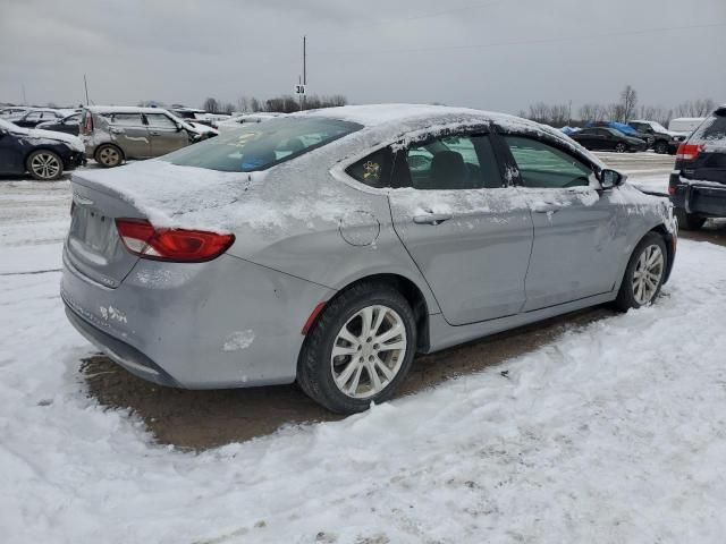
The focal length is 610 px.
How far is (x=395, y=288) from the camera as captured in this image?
10.7 ft

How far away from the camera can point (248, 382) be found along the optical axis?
2869 mm

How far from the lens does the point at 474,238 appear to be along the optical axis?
347cm

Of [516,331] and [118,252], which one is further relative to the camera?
[516,331]

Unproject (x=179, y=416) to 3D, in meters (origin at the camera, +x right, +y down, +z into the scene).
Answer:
(-0.96, 0.76, 3.19)

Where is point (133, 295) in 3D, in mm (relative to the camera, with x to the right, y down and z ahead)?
(-1027, 104, 2711)

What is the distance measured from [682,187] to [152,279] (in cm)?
729

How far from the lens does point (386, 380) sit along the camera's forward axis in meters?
3.30

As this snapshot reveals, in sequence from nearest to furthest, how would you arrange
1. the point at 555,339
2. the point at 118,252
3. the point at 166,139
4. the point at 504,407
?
the point at 118,252 → the point at 504,407 → the point at 555,339 → the point at 166,139

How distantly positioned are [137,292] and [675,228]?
4.39 meters

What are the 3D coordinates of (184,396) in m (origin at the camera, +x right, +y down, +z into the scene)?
(-1.01, 0.70, 3.41)

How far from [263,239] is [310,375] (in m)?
0.74

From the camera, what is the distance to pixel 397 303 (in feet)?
10.5

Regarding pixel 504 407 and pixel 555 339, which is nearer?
pixel 504 407

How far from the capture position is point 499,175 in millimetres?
3742

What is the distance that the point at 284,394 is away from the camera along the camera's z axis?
11.4 feet

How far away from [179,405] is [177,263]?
1.06m

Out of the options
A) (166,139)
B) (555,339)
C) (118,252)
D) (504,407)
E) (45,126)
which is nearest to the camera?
(118,252)

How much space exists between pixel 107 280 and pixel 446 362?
212 cm

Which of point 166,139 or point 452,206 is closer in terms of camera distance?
point 452,206

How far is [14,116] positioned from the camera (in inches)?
1006

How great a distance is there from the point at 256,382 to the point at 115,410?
889mm

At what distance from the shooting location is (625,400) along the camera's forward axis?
336 centimetres
